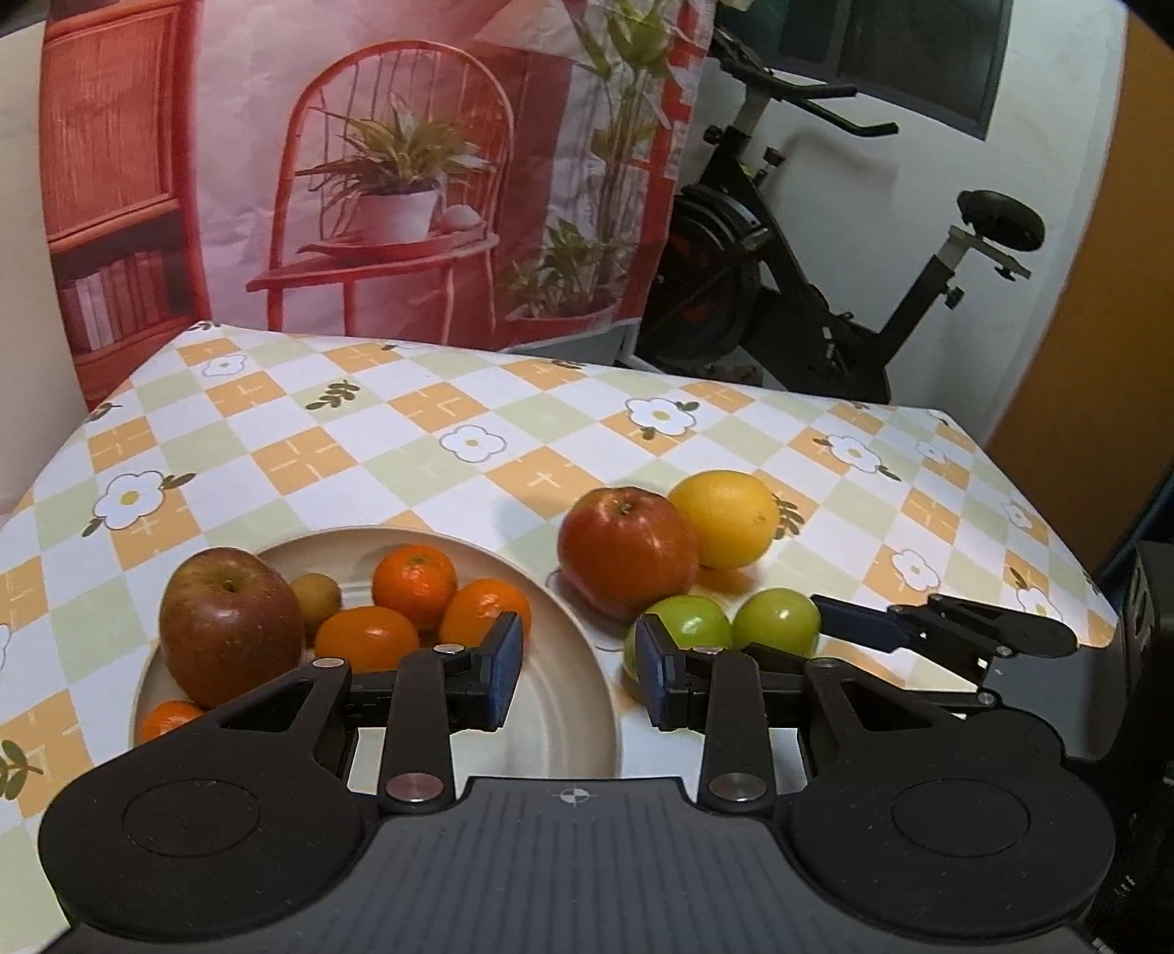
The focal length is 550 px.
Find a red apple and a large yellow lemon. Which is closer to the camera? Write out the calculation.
Red apple: at (629, 551), depth ≈ 24.2 cm
Large yellow lemon: at (731, 511), depth ≈ 27.4 cm
Depths: 24.2 < 27.4
Answer: red apple
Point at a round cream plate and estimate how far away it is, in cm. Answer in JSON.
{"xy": [560, 726], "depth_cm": 21.2}
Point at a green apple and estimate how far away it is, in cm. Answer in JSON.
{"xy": [780, 617], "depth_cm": 22.8}
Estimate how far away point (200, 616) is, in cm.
15.7
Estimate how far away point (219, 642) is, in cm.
15.7
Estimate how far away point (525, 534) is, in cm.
30.4
